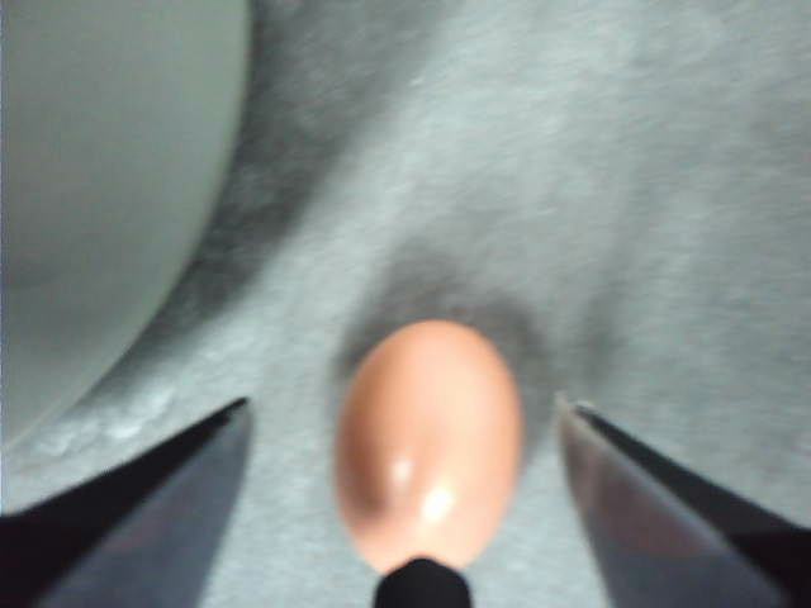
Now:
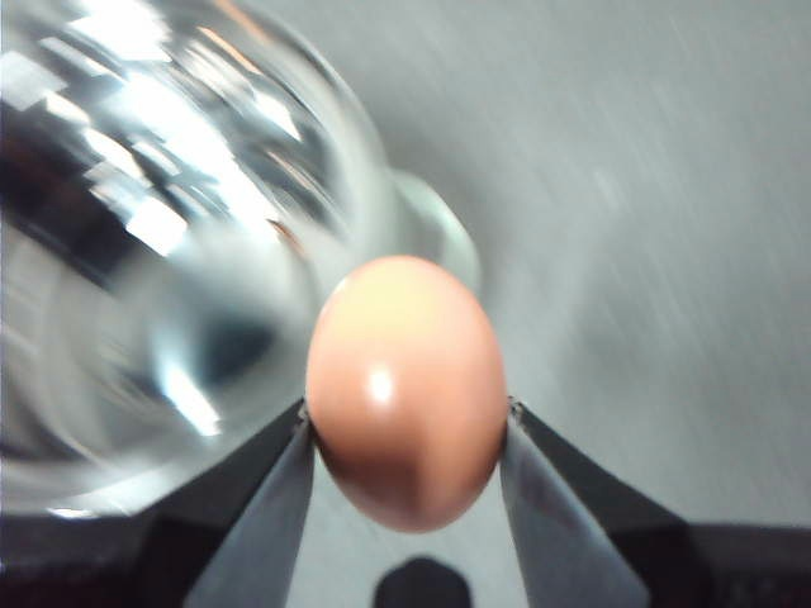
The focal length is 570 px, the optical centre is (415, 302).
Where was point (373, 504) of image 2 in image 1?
moved
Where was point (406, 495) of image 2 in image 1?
moved
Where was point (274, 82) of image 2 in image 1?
out of view
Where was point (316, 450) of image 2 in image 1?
on the gripper
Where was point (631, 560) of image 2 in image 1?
on the gripper
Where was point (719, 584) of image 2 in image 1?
on the gripper
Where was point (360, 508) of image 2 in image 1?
moved
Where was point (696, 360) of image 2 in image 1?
out of view
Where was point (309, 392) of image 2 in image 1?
moved
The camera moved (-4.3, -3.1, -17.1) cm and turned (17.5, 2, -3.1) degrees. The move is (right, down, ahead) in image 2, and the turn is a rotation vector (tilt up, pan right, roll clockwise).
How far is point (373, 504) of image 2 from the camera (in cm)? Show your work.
Match in image 1: it moved, so can't triangulate
Depth ≈ 11.1 cm
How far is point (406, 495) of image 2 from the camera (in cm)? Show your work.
Match in image 1: it moved, so can't triangulate
Depth ≈ 10.6 cm
